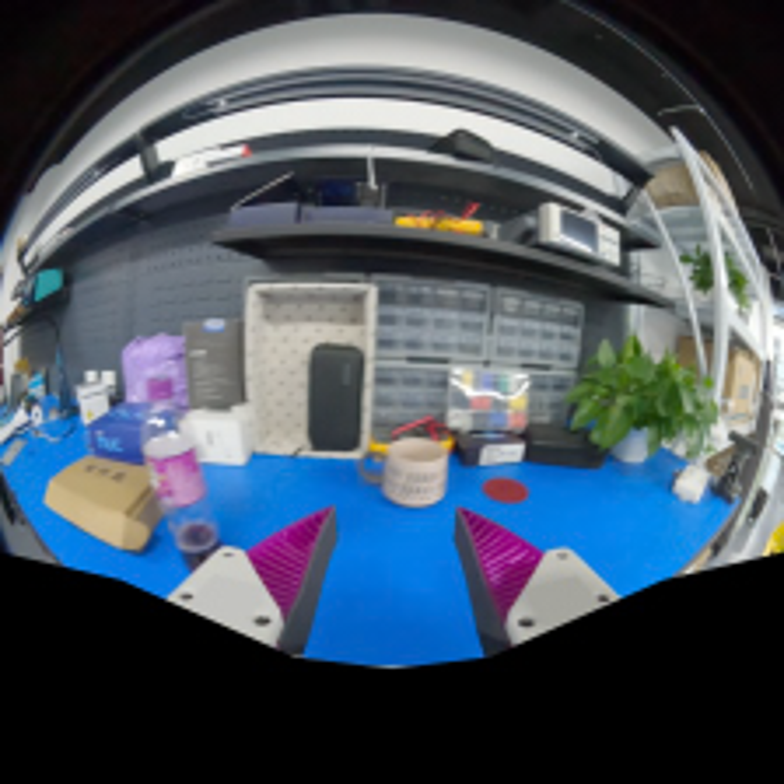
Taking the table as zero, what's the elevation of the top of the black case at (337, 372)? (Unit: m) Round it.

0.22 meters

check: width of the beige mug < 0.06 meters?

no

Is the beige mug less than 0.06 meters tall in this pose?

no

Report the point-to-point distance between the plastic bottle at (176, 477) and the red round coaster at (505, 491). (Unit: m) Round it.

0.51 meters

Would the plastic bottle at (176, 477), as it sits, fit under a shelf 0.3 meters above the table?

yes

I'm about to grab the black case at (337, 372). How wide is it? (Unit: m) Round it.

0.10 meters

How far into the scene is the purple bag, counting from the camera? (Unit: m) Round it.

0.53 meters

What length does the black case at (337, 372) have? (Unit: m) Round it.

0.21 meters

